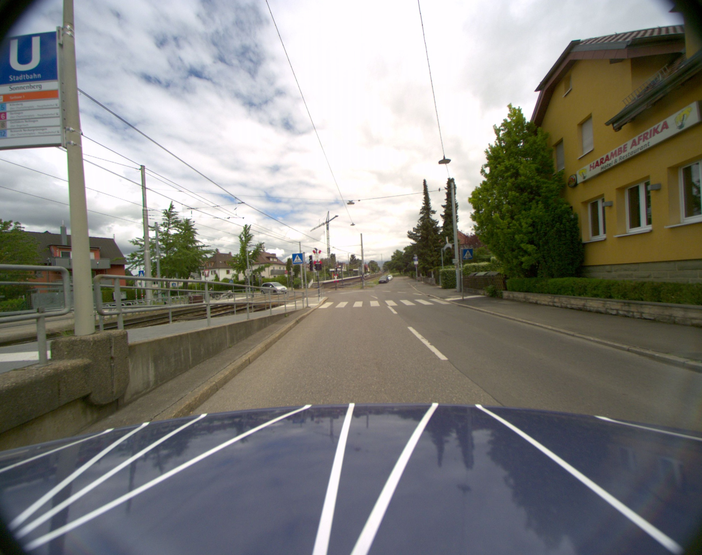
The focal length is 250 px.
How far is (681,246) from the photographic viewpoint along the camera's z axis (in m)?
6.45

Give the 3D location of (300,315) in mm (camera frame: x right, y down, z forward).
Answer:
(-2355, 1586, 11246)

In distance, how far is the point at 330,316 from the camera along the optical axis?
11.2 meters

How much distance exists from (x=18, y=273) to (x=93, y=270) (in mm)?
15510

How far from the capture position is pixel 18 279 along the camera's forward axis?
20.0 metres

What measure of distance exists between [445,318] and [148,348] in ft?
29.4

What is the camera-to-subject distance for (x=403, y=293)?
23872mm

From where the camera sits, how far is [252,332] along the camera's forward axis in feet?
21.2

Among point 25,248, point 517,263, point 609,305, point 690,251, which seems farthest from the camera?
point 25,248

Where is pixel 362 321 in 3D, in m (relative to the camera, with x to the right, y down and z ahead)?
(0.40, 1.59, 9.50)

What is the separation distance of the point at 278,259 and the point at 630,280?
75.6 m

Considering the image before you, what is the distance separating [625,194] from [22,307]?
35.2m

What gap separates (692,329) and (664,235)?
2.84m

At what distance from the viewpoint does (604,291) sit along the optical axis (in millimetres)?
8059

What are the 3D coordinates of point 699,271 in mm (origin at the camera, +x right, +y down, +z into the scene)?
(8638, -225, 6137)

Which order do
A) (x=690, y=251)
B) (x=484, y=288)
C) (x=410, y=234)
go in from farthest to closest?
(x=410, y=234) > (x=484, y=288) > (x=690, y=251)

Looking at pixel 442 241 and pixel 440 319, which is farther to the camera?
pixel 442 241

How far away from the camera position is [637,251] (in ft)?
25.2

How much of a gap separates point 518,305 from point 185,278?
44.4 metres

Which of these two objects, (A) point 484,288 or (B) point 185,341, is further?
(A) point 484,288

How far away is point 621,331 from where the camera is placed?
623cm

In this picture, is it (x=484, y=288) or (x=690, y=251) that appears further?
(x=484, y=288)

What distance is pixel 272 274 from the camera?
2750 inches
